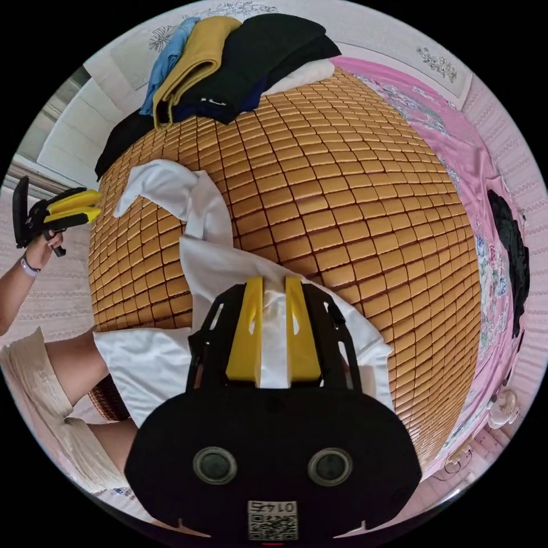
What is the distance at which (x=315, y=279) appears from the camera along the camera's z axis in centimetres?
17.7

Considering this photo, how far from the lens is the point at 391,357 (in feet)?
0.560

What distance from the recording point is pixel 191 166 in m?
0.195
